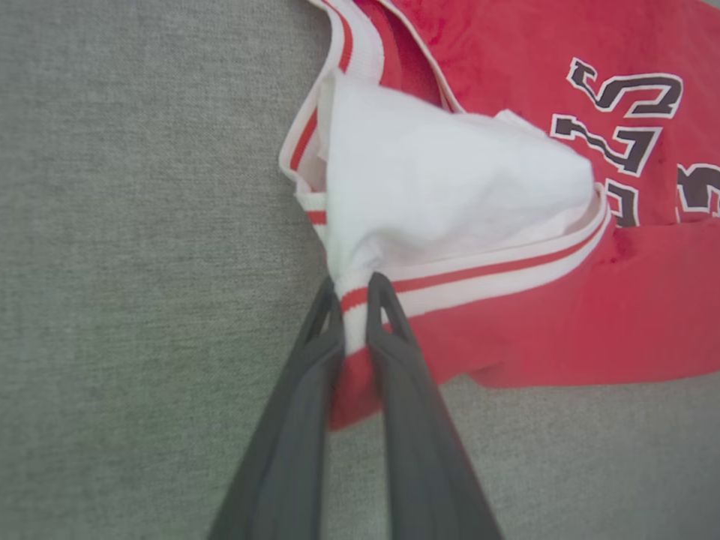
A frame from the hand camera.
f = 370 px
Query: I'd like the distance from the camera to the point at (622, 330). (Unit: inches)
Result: It's about 6.8 inches away.
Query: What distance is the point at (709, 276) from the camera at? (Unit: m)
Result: I'd say 0.193 metres.
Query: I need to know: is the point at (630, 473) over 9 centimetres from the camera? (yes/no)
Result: Yes
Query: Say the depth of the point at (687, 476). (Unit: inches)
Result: It's 7.6 inches away.
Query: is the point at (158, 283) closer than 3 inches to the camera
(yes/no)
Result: No
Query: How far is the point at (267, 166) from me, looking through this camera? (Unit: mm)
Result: It's roughly 141 millimetres from the lens.
